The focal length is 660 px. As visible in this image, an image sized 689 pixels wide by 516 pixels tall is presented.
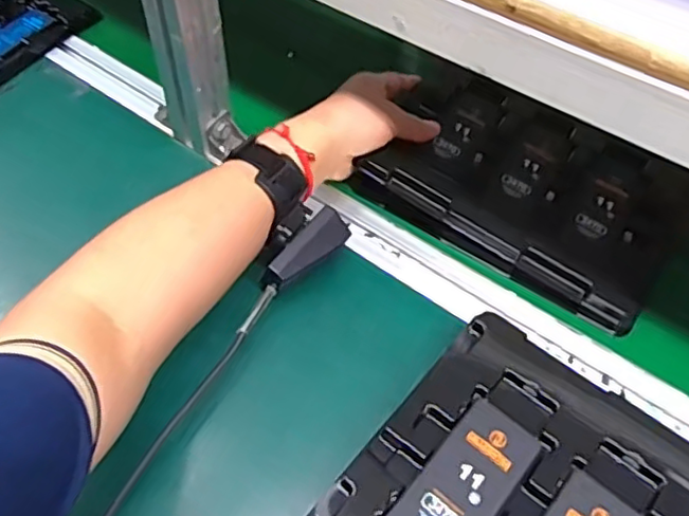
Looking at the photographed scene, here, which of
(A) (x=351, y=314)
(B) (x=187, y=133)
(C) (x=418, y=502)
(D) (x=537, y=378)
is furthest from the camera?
(B) (x=187, y=133)

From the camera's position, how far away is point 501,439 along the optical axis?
0.395m

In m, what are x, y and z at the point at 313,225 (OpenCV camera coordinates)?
(-0.023, -0.024, 0.470)

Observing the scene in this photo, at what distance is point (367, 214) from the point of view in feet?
1.802

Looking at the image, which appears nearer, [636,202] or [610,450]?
[610,450]

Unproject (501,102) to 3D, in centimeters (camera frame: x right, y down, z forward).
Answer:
(13.5, -13.8, 58.5)

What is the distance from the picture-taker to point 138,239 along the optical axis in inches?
15.32

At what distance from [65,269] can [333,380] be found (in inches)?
8.31

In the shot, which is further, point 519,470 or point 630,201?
point 630,201

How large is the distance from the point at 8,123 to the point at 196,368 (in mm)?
318

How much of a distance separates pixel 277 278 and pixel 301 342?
5.5 centimetres

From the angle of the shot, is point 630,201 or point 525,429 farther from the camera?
point 630,201

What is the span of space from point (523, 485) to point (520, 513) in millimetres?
15

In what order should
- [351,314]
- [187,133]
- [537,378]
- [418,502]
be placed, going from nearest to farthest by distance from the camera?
[418,502]
[537,378]
[351,314]
[187,133]

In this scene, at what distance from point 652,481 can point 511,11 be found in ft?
0.867

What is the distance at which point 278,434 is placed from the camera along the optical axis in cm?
47.7

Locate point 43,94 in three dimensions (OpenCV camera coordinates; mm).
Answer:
(-289, -157, 597)

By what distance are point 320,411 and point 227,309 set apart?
0.338ft

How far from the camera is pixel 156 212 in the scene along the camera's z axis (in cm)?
40.2

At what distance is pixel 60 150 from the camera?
56.0 centimetres

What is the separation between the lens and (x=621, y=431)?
1.308 feet

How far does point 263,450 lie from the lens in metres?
0.471

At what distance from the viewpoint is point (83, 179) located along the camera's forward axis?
552 mm
